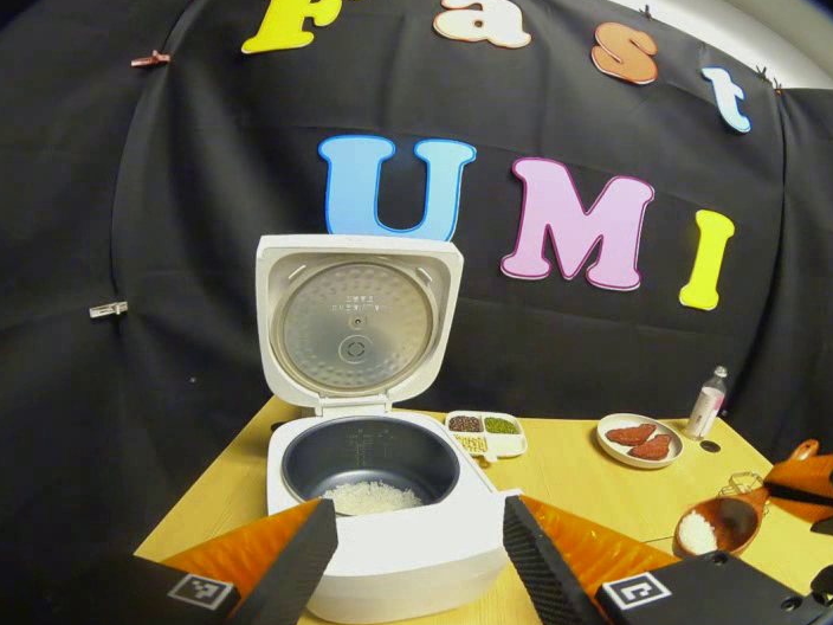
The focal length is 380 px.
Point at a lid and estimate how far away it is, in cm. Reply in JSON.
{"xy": [356, 292], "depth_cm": 43.4}
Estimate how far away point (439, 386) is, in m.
0.876
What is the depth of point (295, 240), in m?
0.379
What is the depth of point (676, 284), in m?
0.769
